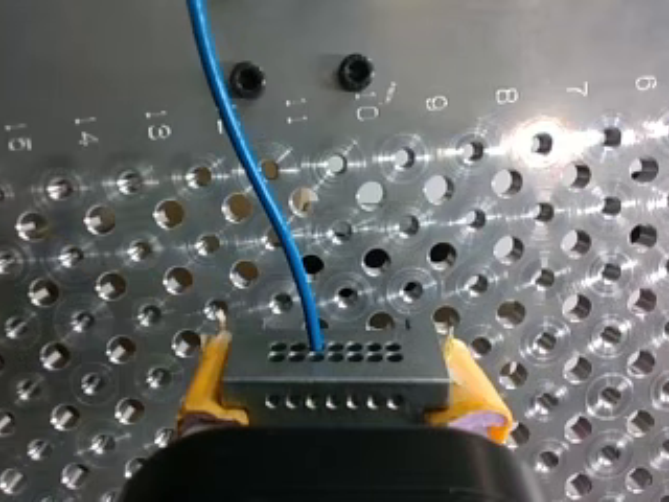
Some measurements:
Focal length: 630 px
Estimate depth: the spot at column 594, row 99.
Answer:
0.185m
Estimate depth: the spot at column 437, row 216.
Answer:
0.189m
Estimate depth: the spot at column 598, row 358.
Answer:
0.198m
Estimate depth: the spot at column 414, row 80.
Answer:
0.182m
Estimate depth: the spot at column 651, row 183.
Answer:
0.189m
Estimate depth: the spot at column 559, row 419.
Answer:
0.201m
From this vantage point, how far off is the spot at column 427, row 149?
Answer:
0.185m
